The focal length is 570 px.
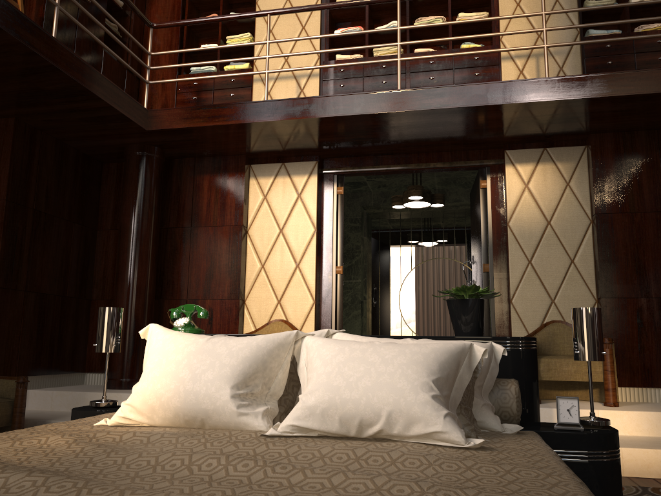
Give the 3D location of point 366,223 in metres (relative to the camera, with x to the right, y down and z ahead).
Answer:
(0.41, -0.28, 6.39)

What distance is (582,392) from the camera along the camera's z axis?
3926 mm

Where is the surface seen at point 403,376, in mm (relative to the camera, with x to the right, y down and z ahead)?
(183, 323, 1441)

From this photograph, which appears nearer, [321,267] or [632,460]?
[632,460]

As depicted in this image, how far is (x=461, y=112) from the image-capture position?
3895 millimetres

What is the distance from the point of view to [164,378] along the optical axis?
1582mm

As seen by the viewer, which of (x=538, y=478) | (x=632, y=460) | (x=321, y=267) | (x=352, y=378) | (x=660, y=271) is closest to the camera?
(x=538, y=478)

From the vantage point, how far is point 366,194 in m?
6.30

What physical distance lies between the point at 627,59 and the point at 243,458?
455 centimetres

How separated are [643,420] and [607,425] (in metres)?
1.71

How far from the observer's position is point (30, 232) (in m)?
4.20

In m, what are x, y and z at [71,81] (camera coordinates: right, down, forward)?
(-1.59, -1.02, 3.53)

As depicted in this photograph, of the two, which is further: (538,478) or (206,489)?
(538,478)

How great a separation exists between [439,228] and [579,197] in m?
2.21

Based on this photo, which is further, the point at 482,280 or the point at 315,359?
the point at 482,280

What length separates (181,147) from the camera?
15.3ft

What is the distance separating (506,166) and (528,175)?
0.18m

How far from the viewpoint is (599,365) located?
11.9 ft

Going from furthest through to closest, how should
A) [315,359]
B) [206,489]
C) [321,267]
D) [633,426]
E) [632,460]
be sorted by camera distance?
[321,267], [633,426], [632,460], [315,359], [206,489]

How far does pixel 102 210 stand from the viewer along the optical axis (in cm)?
503

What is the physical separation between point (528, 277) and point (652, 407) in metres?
1.18

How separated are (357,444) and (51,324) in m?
3.77

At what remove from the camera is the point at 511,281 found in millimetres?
4276
